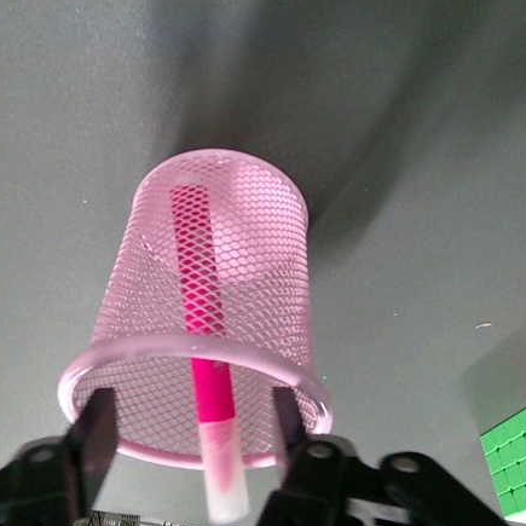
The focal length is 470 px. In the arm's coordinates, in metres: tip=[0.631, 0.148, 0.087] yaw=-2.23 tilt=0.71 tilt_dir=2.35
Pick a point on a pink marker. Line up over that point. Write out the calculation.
Pink marker: at (224, 481)
Going straight down, the gripper lands at: (196, 420)
Gap right in the image: about 0.012 m
Gap up in the image: about -0.014 m
Image right, in the arm's axes = (cos(yaw), sin(yaw)) = (cos(-2.23), sin(-2.23)) = (-0.612, -0.790)
Image up, in the arm's axes = (-sin(yaw), cos(yaw)) = (0.790, -0.612)
Move = gap right * image right + gap up * image up = 0.012 * (-0.612, -0.790) + (-0.014) * (0.790, -0.612) = (-0.018, -0.001) m
Target = tip + move = (0.631, 0.148) + (-0.018, -0.001) = (0.613, 0.147) m
Distance to move = sqrt((-0.018)^2 + (-0.001)^2) = 0.018 m
Already lined up (within 0.02 m)? 0.018 < 0.02, so yes
